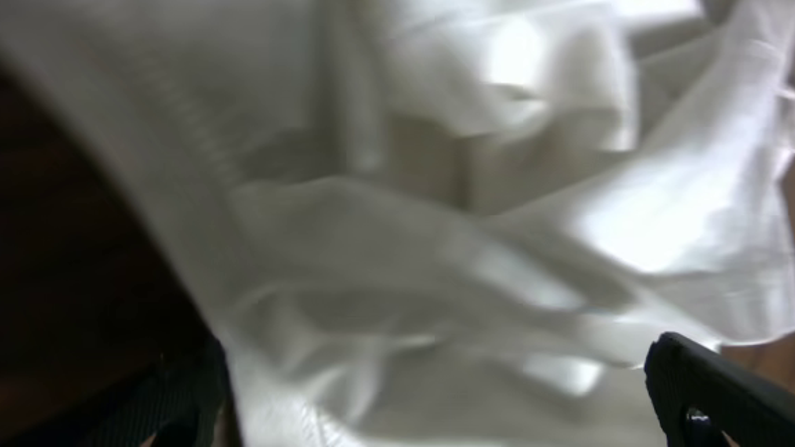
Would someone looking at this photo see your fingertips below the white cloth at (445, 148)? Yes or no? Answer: yes
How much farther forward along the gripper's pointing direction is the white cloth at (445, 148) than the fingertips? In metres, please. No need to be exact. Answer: ~0.05 metres
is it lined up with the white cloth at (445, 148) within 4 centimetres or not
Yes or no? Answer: yes
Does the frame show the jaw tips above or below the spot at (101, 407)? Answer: above
